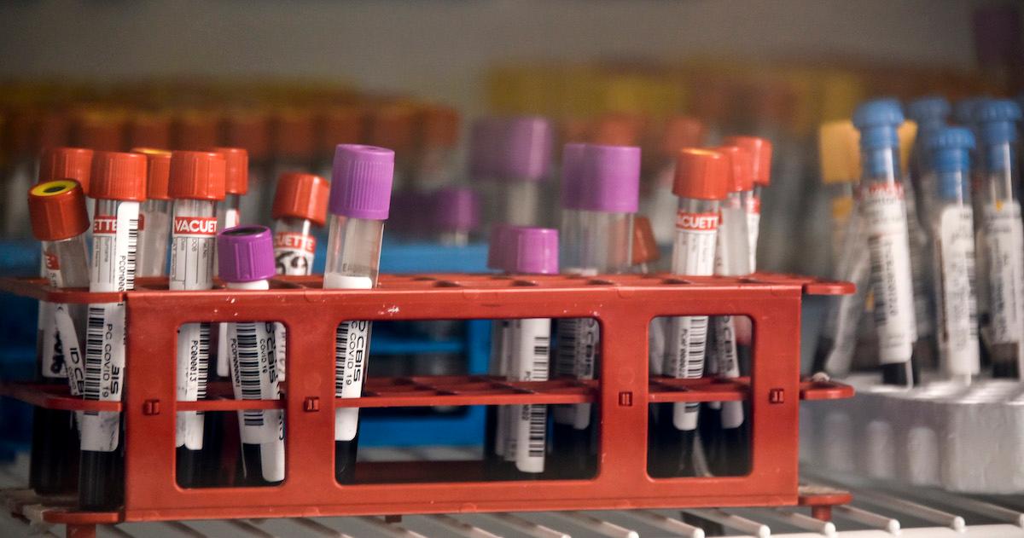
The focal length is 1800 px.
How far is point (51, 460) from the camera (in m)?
0.569
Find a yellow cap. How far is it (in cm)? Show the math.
Pixel: (839, 152)
Opposite edges: (836, 122), (840, 182)
Apparent size = √((840 - 836)² + (182 - 122)²) = 60 px
Physical size ≈ 2.2 cm
Depth = focal length · physical size / apparent size = 1800 · 2.2 / 60 = 66.0 cm
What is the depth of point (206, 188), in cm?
54.4
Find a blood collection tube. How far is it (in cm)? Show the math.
Pixel: (108, 321)
Opposite edges: (96, 507), (118, 154)
Apparent size = √((118 - 96)² + (507 - 154)²) = 354 px
Physical size ≈ 10.5 cm
Depth = focal length · physical size / apparent size = 1800 · 10.5 / 354 = 53.4 cm
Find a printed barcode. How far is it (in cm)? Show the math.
Pixel: (249, 370)
Opposite edges: (245, 323), (254, 425)
Apparent size = √((254 - 245)² + (425 - 323)²) = 102 px
Physical size ≈ 3.1 cm
Depth = focal length · physical size / apparent size = 1800 · 3.1 / 102 = 54.7 cm
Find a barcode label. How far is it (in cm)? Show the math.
Pixel: (890, 270)
Opposite edges: (881, 184), (898, 362)
Apparent size = √((898 - 881)² + (362 - 184)²) = 179 px
Physical size ≈ 6.1 cm
Depth = focal length · physical size / apparent size = 1800 · 6.1 / 179 = 61.3 cm
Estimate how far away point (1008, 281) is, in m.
0.651
